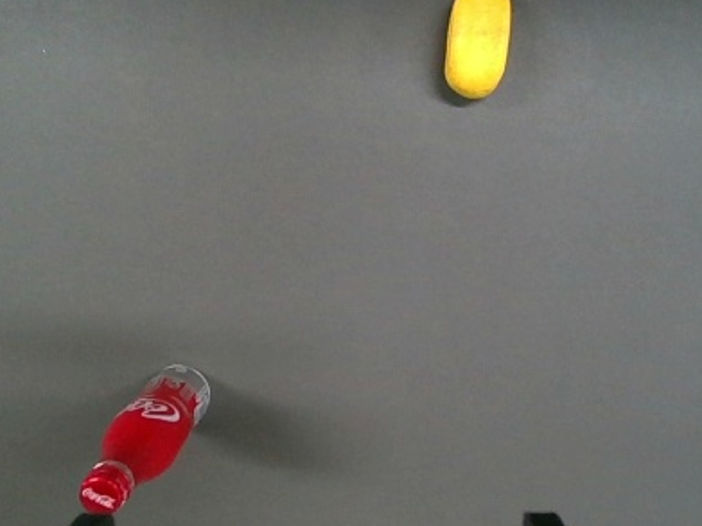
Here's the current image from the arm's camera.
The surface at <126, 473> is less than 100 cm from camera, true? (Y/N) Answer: Y
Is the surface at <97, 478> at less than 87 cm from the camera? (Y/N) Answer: Y
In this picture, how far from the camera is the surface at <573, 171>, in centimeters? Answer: It's about 57.3 cm away.
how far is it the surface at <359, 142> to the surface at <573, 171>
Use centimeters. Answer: The distance is about 17.8 cm.
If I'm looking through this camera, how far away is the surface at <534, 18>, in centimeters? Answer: Approximately 55.4 cm.
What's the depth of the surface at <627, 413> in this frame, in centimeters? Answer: Roughly 60.6 cm from the viewpoint.
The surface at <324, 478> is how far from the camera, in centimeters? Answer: It's roughly 61.3 cm from the lens.
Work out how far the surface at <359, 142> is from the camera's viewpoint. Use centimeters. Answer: The surface at <359, 142> sits about 56.8 cm away.
